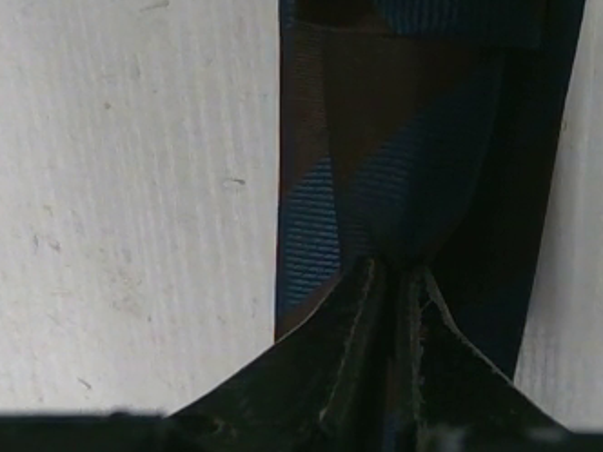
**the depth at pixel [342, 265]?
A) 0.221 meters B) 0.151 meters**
B)

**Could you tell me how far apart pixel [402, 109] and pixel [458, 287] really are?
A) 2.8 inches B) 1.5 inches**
B)

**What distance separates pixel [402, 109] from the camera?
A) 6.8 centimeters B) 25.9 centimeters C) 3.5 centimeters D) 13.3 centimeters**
D)

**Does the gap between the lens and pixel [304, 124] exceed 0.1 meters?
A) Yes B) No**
A)

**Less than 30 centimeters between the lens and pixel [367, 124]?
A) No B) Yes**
B)

